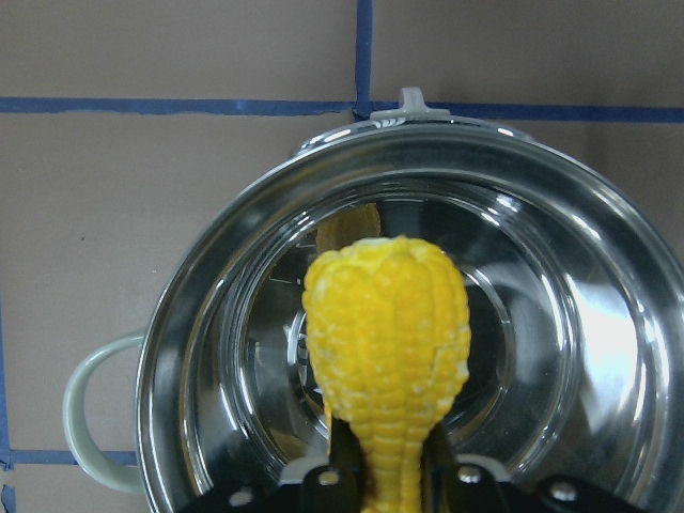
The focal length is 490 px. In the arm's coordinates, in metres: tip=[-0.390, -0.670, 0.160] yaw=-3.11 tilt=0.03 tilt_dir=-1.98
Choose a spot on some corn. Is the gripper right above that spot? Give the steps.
Corn: pixel (386, 301)
Spot straight below the gripper: (383, 435)
Gap right in the picture ≈ 0.000 m
Gap up in the picture ≈ 0.046 m
Picture right, in the arm's axes = (cos(yaw), sin(yaw)) = (cos(-3.11), sin(-3.11)) = (-1.000, -0.032)
Picture up, in the arm's axes = (-sin(yaw), cos(yaw)) = (0.032, -1.000)
Move = gap right * picture right + gap up * picture up = 0.000 * (-1.000, -0.032) + 0.046 * (0.032, -1.000) = (0.001, -0.046) m
New position = tip + move = (-0.390, -0.670) + (0.001, -0.046) = (-0.389, -0.716) m
Length of the move = sqrt(0.001^2 + (-0.046)^2) = 0.046 m
Lined up (within 0.02 m)? 0.046 >= 0.02, so no
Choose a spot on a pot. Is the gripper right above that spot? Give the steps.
Pot: pixel (573, 392)
Spot straight below the gripper: (383, 435)
Gap right in the picture ≈ 0.103 m
Gap up in the picture ≈ -0.018 m (as if seen from straight overhead; perspective puts the point's pixel above the landing spot)
Picture right, in the arm's axes = (cos(yaw), sin(yaw)) = (cos(-3.11), sin(-3.11)) = (-1.000, -0.032)
Picture up, in the arm's axes = (-sin(yaw), cos(yaw)) = (0.032, -1.000)
Move = gap right * picture right + gap up * picture up = 0.103 * (-1.000, -0.032) + (-0.018) * (0.032, -1.000) = (-0.104, 0.015) m
New position = tip + move = (-0.390, -0.670) + (-0.104, 0.015) = (-0.494, -0.655) m
Length of the move = sqrt((-0.104)^2 + 0.015^2) = 0.105 m
Lined up (within 0.02 m)? 0.105 >= 0.02, so no
